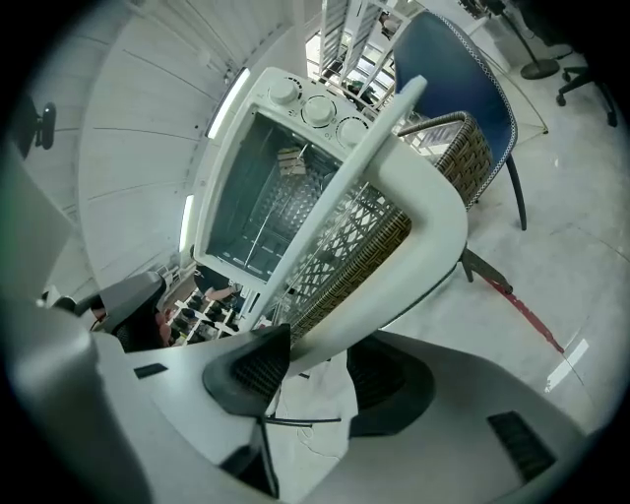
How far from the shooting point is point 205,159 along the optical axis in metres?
2.000

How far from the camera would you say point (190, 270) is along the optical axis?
3.098 m

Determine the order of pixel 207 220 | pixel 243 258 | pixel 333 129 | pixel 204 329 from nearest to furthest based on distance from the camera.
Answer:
pixel 333 129, pixel 207 220, pixel 243 258, pixel 204 329

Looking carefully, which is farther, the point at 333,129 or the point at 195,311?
the point at 195,311

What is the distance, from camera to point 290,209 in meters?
0.484

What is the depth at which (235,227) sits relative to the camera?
40.3 centimetres

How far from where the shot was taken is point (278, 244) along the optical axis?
51.3 centimetres

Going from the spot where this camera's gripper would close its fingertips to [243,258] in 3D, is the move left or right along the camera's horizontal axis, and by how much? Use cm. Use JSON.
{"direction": "left", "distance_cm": 19.1}

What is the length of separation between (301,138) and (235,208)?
229 mm

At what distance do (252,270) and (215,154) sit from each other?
11.700 ft

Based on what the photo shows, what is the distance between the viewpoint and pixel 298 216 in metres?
0.496

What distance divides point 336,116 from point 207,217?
0.288 m

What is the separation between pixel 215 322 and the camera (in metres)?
2.259

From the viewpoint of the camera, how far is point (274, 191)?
44.9 cm

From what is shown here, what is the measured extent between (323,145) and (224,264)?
327 millimetres

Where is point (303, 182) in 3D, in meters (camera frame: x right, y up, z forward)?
(-0.042, 0.211, 0.426)

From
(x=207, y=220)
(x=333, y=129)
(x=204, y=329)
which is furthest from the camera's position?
(x=204, y=329)

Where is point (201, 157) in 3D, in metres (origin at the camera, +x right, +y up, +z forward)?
(-2.012, 1.645, 1.914)

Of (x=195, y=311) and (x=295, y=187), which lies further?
(x=195, y=311)

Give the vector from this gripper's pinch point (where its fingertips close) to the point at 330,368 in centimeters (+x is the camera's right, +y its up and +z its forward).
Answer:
(10.4, -84.5, 85.9)

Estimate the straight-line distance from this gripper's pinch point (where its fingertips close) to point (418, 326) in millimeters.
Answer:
785

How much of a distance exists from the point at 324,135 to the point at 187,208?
119.80 inches

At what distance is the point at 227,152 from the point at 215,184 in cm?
6.2

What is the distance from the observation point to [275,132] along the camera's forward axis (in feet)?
0.839

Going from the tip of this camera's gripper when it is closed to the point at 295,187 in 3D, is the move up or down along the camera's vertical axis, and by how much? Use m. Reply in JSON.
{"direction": "up", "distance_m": 0.254}

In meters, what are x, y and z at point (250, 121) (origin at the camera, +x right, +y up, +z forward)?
(-0.108, 0.210, 0.181)
